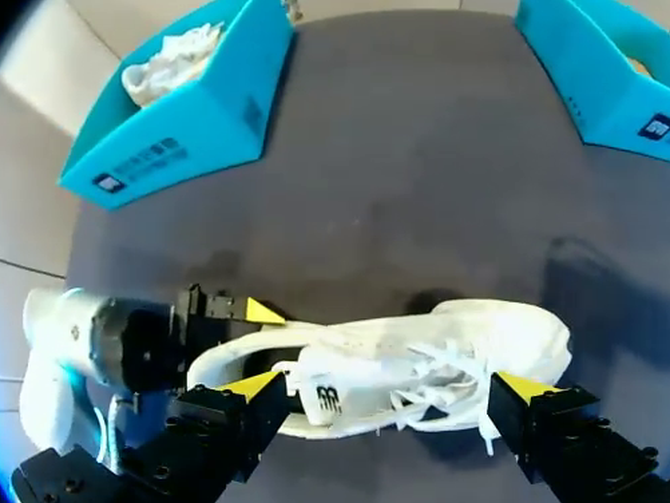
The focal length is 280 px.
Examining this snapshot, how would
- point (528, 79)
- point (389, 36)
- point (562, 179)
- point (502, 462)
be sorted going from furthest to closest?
1. point (389, 36)
2. point (528, 79)
3. point (562, 179)
4. point (502, 462)

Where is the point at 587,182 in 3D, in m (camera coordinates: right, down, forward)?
(0.285, -0.090, 0.222)

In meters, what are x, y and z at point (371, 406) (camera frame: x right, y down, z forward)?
(0.019, 0.096, 0.156)

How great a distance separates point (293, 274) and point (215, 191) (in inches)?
6.35

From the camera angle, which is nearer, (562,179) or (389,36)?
(562,179)

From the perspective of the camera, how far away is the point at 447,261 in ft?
0.804

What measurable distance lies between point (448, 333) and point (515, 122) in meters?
0.270

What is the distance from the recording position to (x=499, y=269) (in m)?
0.230

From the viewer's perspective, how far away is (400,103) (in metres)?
0.303

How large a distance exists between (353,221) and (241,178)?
158 millimetres

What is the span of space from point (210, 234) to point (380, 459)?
0.308 meters

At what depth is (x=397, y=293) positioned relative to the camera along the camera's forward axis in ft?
0.818

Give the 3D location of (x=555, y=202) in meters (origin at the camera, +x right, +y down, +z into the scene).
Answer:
(0.229, -0.058, 0.229)

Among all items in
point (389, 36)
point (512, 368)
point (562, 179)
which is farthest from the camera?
point (389, 36)

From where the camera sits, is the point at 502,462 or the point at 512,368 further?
the point at 502,462

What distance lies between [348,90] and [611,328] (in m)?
0.427

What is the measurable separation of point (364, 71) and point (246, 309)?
33.2 cm

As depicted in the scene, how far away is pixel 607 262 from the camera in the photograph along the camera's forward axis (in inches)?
7.72

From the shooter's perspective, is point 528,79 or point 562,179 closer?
point 562,179

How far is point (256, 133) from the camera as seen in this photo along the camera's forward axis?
31.0 centimetres

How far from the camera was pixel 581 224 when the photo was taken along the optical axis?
21.5 centimetres

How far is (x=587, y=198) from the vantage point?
21.8 cm

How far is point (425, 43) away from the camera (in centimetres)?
32.8
